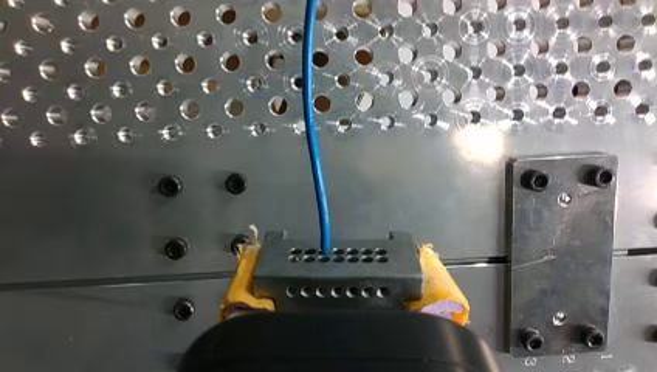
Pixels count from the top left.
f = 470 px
I want to know how far the connector at pixel (338, 259) is from the camera. Report lengths in cm. Roughly is fine. Write numbers in words.
twelve centimetres
Estimate depth: the spot at pixel (34, 239). Report lengths in cm. Roughly is fine. Write numbers in words.
twenty-two centimetres
Work out whether the spot at pixel (538, 273) or the spot at pixel (301, 349) is the more distant one.
the spot at pixel (538, 273)
For this image, determine the depth of the spot at pixel (363, 61). Report lengths in cm. Roughly is fine. Write numbers in words.
twenty-one centimetres
Find out if the spot at pixel (397, 90) is farther than 40 centimetres from the camera
Write 1 for yes and 0 for no.
0
What's the range from the camera to the spot at pixel (31, 141) (cm)? Roughly is fine. Write numbers in words.
twenty-one centimetres
Give the depth of the spot at pixel (134, 155) relative to the camera. Report lengths in cm. Roughly is fine. Write numbers in words.
twenty-two centimetres
